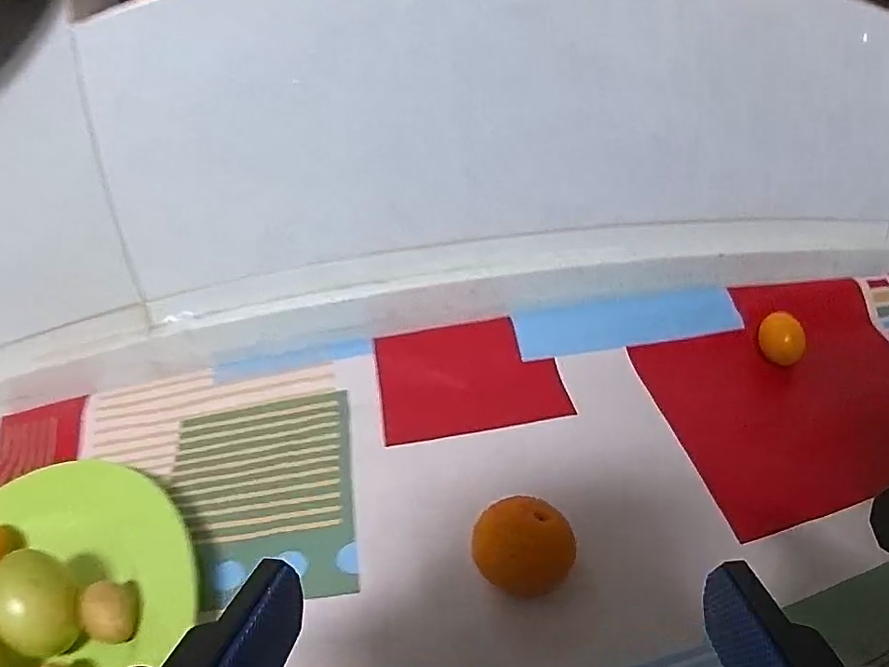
From this camera angle, which side of the large orange located at (522, 546) should you avoid searching to find the small orange located at (780, 336): right or left?
A: right B: left
B
Under the rule 'ignore the small orange located at (780, 336) unless it is the farther of it and the large orange located at (522, 546) from the lens', is the small orange located at (780, 336) ignored?
A: yes B: no
B
For a person standing opposite the camera and facing it, which side of the small orange located at (780, 336) is the large orange located at (522, 546) on from their point of view, left or right?
A: right B: left
A
If the left and right halves of the photo were swapped, would the part of the green plate located at (138, 525) end up in the left half?
A: yes B: no
B
If a lamp at the camera lit two equally pale objects, which would get less light, the small orange located at (780, 336) or the large orange located at (522, 546)?
A: the small orange B: the large orange
A
